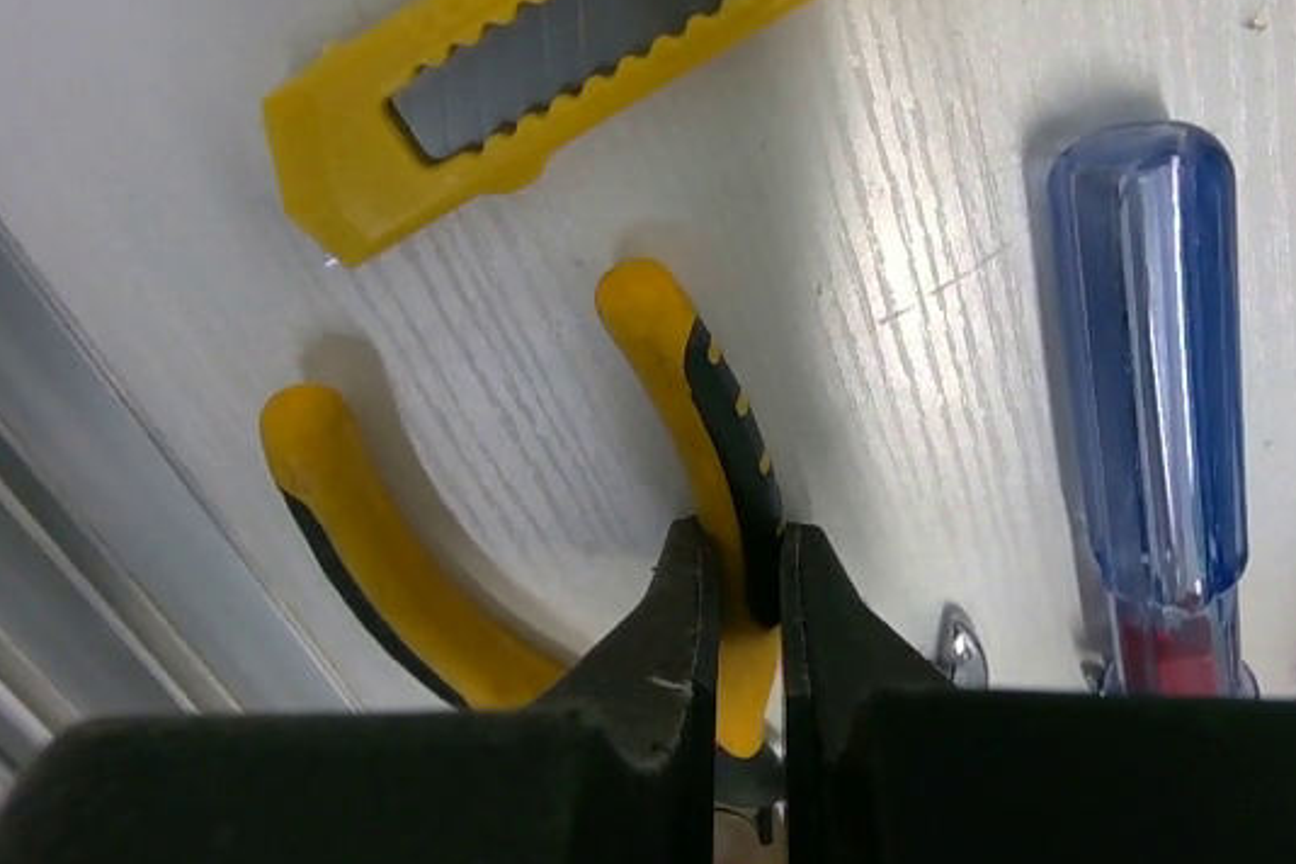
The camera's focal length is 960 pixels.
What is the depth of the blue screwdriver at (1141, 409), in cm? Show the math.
Physical size ≈ 2.4 cm
Endpoints: (1064, 413), (1241, 406)
Size in pixels = sqrt((1241 - 1064)^2 + (413 - 406)^2) = 177 px
Distance from the camera = focal length * physical size / size in pixels = 960 * 2.4 / 177 = 13.0 cm
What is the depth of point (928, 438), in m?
0.144
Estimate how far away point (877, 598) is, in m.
0.157
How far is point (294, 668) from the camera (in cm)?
15.7
